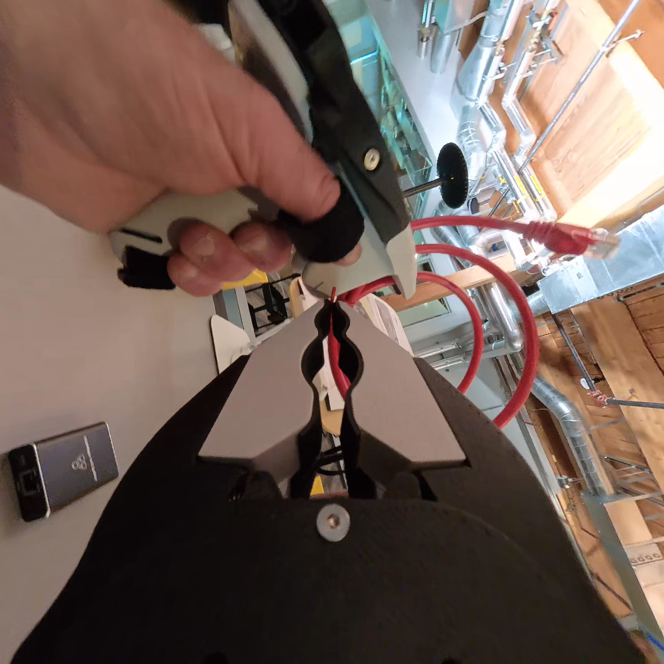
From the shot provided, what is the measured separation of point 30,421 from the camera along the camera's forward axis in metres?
0.215

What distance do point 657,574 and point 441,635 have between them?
4.173 m

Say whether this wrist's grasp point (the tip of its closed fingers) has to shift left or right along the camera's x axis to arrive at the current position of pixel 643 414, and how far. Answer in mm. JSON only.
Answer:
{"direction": "right", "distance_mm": 2729}

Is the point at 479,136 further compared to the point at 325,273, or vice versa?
the point at 479,136

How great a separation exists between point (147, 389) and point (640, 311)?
3707mm

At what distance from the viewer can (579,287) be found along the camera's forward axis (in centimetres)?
202.2

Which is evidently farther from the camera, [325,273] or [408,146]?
[408,146]

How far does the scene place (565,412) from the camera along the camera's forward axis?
2792 mm

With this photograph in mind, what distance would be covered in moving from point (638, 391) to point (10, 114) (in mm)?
3740

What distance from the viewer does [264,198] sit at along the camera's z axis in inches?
4.95

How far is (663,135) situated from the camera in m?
1.524

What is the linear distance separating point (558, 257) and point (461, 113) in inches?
74.01

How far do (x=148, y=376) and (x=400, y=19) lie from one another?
532.7 cm

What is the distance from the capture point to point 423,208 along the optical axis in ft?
12.997

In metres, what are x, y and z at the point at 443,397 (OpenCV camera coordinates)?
(0.032, 0.019, 0.080)

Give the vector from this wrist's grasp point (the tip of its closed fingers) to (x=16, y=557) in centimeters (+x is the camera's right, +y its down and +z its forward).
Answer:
(-21.0, 16.5, 3.3)

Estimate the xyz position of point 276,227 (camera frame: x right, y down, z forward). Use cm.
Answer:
(-2.7, -5.1, 13.6)

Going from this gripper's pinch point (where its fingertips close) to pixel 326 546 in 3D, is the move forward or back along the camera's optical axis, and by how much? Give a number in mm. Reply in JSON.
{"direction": "back", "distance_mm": 106}

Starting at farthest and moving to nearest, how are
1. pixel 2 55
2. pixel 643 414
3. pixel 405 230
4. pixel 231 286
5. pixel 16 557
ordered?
pixel 643 414 → pixel 231 286 → pixel 16 557 → pixel 405 230 → pixel 2 55

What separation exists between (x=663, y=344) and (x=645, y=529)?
1.640 metres

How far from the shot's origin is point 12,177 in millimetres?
88

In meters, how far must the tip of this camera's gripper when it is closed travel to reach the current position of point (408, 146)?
5.643

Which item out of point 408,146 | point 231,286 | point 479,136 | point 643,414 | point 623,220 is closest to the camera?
point 231,286

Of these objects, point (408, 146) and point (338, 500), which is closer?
point (338, 500)

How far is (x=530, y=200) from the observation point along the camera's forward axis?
2.608 meters

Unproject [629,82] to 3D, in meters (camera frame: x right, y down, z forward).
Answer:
(1.924, -1.613, 1.801)

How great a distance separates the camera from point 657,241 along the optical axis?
1.452m
